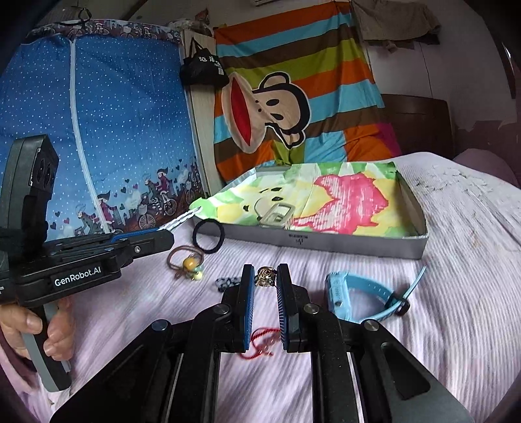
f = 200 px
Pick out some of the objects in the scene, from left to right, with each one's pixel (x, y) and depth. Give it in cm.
brown beaded hair tie: [192, 267], 22.4 cm
black bag: [201, 67], 97.6 cm
red string bracelet: [260, 349], 14.7 cm
striped monkey blanket: [302, 88], 129.5 cm
light blue watch: [338, 284], 14.9 cm

